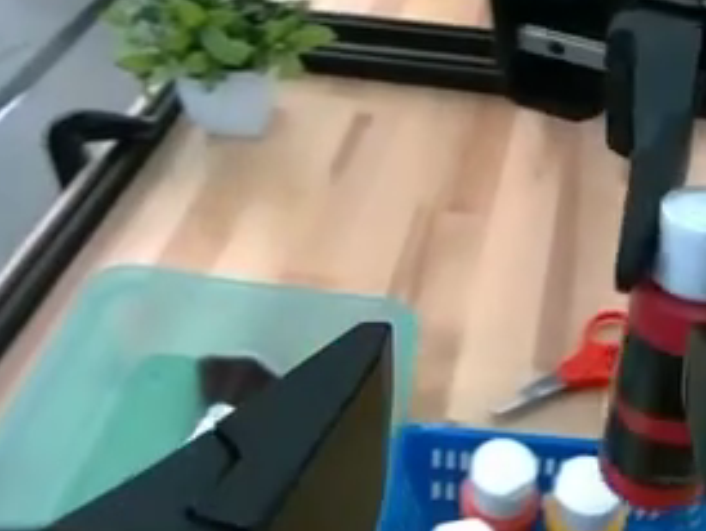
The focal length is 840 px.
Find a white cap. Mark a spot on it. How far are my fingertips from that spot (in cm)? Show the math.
Where the fingertips would meet: pixel (548, 356), depth ≈ 11.0 cm
White cap: pixel (586, 501), depth ≈ 33.6 cm
Forward = object depth − fingertip depth = 33.6 − 11.0 = 22.6 cm
Right of the fingertips ≈ 3.6 cm
Down from the fingertips ≈ 9.8 cm
Total distance = √(forward² + right² + down²) = √(22.6² + 3.6² + 9.8²) = 24.9 cm
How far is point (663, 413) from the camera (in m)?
0.237
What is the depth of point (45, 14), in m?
2.517
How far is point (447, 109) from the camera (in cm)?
70.6
